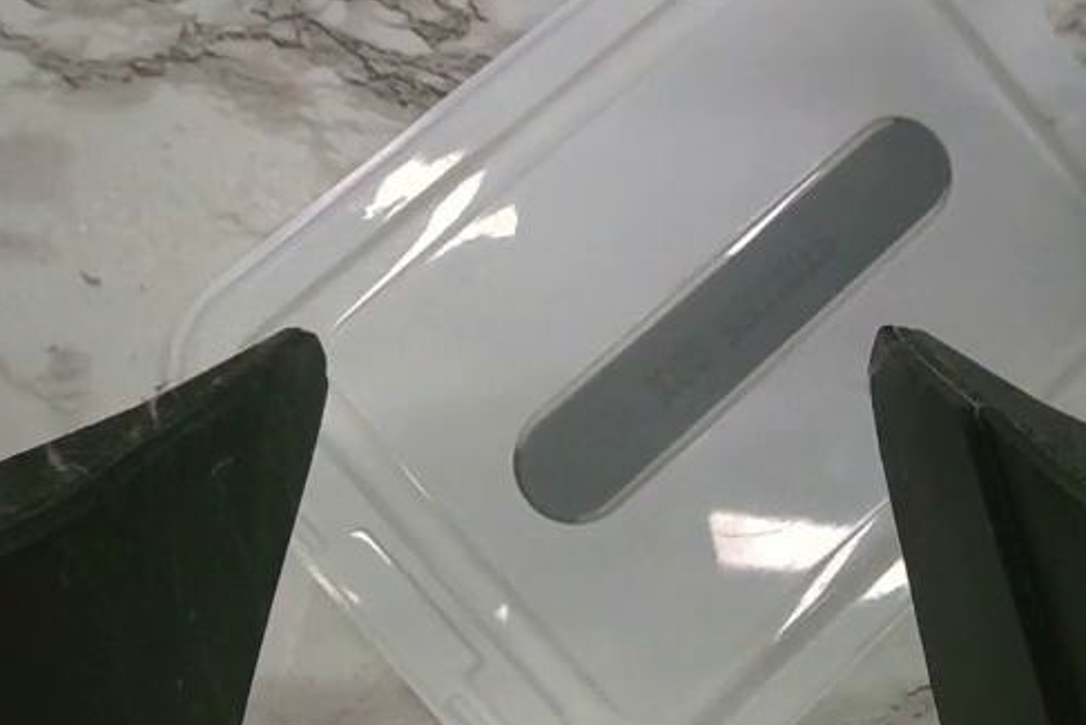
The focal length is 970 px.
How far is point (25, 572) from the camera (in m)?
0.07
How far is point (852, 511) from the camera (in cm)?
31.5
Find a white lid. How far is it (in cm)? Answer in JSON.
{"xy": [794, 150], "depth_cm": 32.0}
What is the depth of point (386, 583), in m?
0.29
